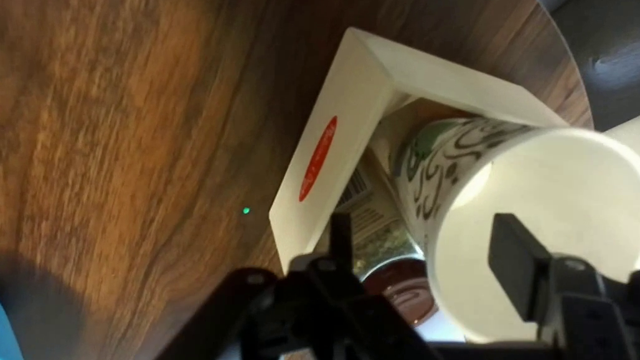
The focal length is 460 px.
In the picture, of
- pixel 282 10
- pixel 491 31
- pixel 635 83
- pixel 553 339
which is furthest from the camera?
pixel 635 83

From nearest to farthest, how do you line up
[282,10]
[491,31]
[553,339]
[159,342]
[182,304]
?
[553,339] → [282,10] → [491,31] → [182,304] → [159,342]

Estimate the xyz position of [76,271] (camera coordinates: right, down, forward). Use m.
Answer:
(-0.153, 0.058, 0.293)

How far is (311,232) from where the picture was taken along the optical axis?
243 mm

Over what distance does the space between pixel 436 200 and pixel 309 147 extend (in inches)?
4.31

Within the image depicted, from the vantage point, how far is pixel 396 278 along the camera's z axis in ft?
0.693

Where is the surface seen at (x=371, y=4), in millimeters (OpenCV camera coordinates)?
(26, -89, 235)

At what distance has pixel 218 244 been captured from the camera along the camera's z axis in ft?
1.019

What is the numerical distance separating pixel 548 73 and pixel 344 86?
0.150m

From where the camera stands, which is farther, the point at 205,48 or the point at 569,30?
the point at 569,30

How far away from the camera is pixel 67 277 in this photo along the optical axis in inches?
11.56

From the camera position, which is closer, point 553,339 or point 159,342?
point 553,339

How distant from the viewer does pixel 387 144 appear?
261 mm

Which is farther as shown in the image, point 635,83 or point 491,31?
point 635,83

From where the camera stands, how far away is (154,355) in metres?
0.370

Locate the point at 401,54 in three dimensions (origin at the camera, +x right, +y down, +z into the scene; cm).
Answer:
(4.2, -6.4, 23.2)

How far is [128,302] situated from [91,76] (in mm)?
170

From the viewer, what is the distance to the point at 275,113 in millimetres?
260

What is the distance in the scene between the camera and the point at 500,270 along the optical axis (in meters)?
0.154

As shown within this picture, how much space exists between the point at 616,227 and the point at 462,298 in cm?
6.8

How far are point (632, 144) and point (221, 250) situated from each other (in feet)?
3.794

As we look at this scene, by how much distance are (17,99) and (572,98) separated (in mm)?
330

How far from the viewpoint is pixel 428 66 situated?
0.771 ft
